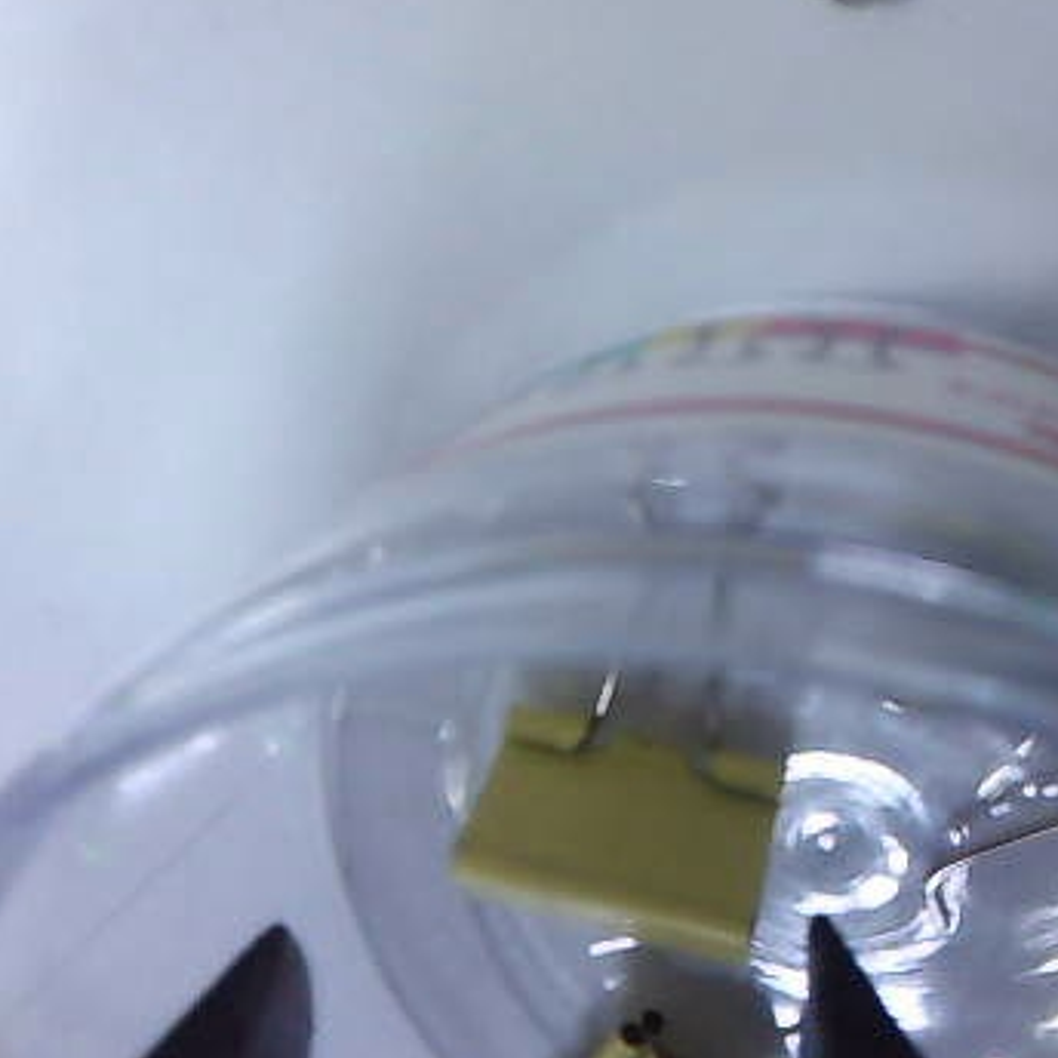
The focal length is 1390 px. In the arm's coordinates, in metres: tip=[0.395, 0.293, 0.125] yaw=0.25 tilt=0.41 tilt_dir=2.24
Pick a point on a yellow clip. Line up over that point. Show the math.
Yellow clip: pixel (619, 828)
Going straight down, the gripper lands at: (617, 836)
Gap right in the image: about 0.000 m
Gap up in the image: about -0.001 m
Image right, in the arm's axes = (cos(yaw), sin(yaw)) = (cos(0.25), sin(0.25)) = (0.969, 0.247)
Image up, in the arm's axes = (-sin(yaw), cos(yaw)) = (-0.247, 0.969)
Move = gap right * image right + gap up * image up = 0.000 * (0.969, 0.247) + (-0.001) * (-0.247, 0.969) = (0.000, -0.001) m
Target = tip + move = (0.395, 0.293) + (0.000, -0.001) = (0.395, 0.292) m
Distance to move = sqrt(0.000^2 + (-0.001)^2) = 0.001 m
Lined up to begin with (within 0.02 m)? 0.001 < 0.02, so yes
